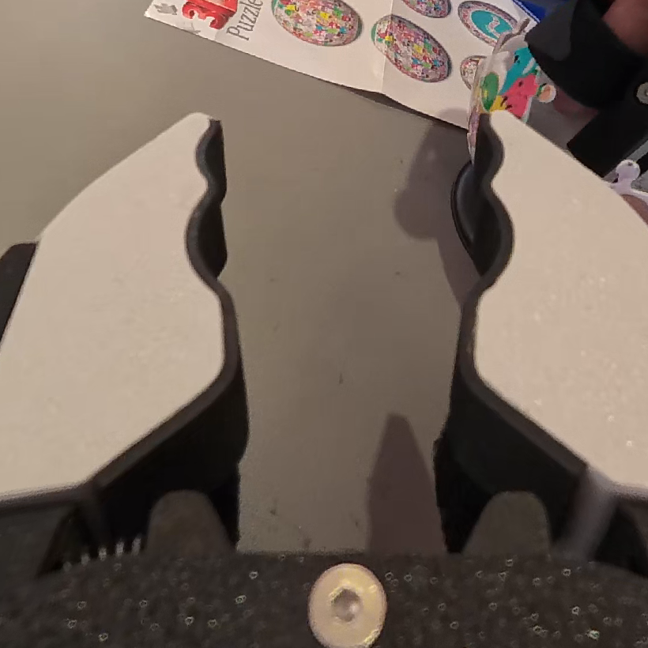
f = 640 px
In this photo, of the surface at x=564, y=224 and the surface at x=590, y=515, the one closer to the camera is the surface at x=590, y=515.
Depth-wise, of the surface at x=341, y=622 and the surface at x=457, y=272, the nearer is the surface at x=341, y=622.
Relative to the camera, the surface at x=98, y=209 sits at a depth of 9.7 cm.
